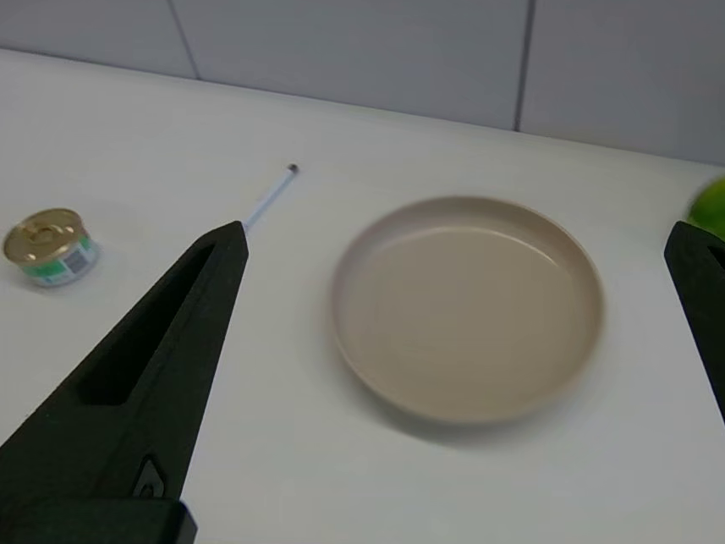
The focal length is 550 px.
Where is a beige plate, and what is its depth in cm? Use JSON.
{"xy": [468, 290], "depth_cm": 44.8}
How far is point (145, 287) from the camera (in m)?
0.476
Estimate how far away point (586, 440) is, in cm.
36.7
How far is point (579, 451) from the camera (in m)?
0.362
